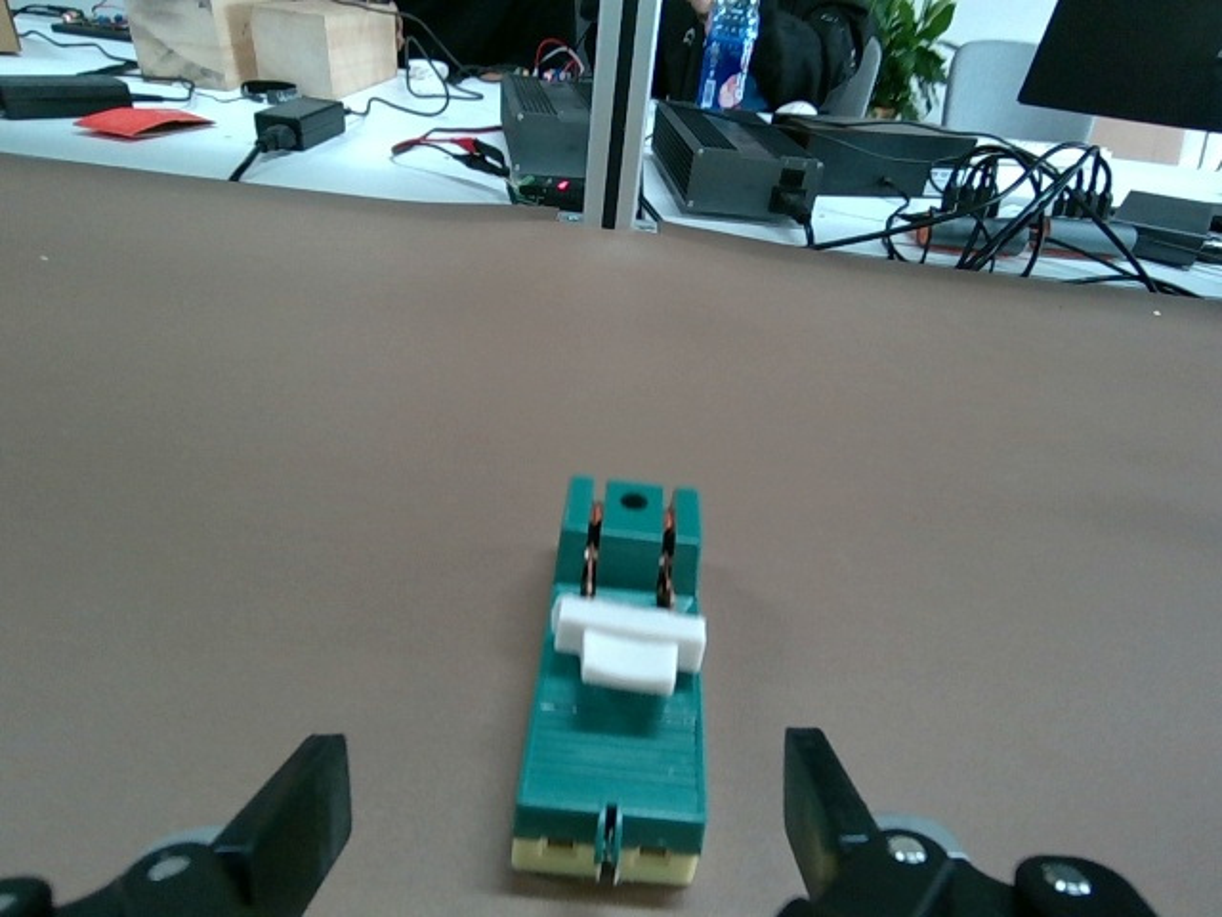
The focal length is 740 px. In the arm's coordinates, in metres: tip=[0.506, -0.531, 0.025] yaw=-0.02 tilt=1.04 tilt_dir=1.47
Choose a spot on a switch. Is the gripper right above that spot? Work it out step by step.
Switch: pixel (615, 705)
Spot straight below the gripper: (570, 750)
Offset right in the picture ≈ 0.011 m
Offset up in the picture ≈ 0.012 m
Picture right, in the arm's axes = (cos(yaw), sin(yaw)) = (cos(-0.02), sin(-0.02)) = (1.000, -0.020)
Picture up, in the arm's axes = (-sin(yaw), cos(yaw)) = (0.020, 1.000)
Move = offset right * picture right + offset up * picture up = 0.011 * (1.000, -0.020) + 0.012 * (0.020, 1.000) = (0.011, 0.012) m
Goal = tip + move = (0.506, -0.531) + (0.011, 0.012) = (0.517, -0.519) m
Distance to move = sqrt(0.011^2 + 0.012^2) = 0.016 m
Lined up (within 0.02 m)? 0.016 < 0.02, so yes
